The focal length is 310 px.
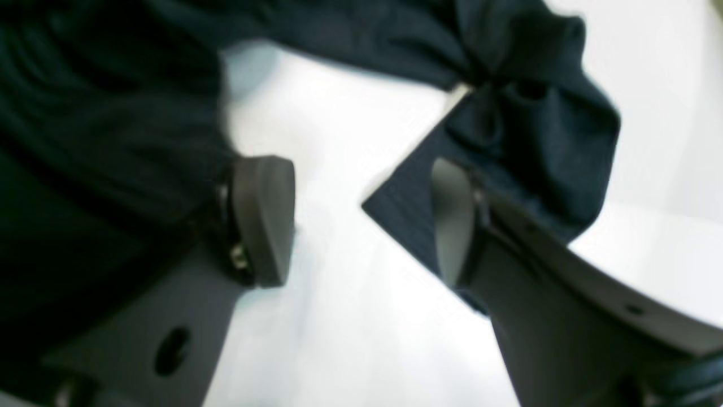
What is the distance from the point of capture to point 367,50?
0.168 m

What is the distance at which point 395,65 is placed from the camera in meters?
0.172

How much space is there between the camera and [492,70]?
0.185 m

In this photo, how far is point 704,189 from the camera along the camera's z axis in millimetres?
231

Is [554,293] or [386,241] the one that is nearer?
[554,293]

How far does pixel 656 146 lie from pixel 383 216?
0.699 ft

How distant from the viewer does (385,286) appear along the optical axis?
0.535 feet

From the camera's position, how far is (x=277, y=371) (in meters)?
0.147

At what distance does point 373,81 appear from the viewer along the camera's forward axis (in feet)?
0.550

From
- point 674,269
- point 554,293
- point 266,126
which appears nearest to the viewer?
point 554,293

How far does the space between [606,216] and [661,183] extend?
59 mm

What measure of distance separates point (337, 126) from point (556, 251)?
12.0 centimetres

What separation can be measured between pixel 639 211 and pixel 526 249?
21.3cm

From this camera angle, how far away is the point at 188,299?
0.221 feet

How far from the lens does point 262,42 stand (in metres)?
0.157

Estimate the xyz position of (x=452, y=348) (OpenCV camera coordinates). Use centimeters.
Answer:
(5.0, 8.0, 17.1)

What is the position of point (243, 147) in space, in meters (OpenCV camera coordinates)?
(-0.057, -0.027, 0.149)

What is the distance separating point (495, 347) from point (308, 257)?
0.119 meters

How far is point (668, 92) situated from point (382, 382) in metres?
0.286

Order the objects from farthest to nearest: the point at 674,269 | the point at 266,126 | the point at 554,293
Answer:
the point at 674,269
the point at 266,126
the point at 554,293

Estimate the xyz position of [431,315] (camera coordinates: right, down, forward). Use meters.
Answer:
(0.037, 0.061, 0.169)

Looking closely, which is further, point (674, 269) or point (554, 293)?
point (674, 269)
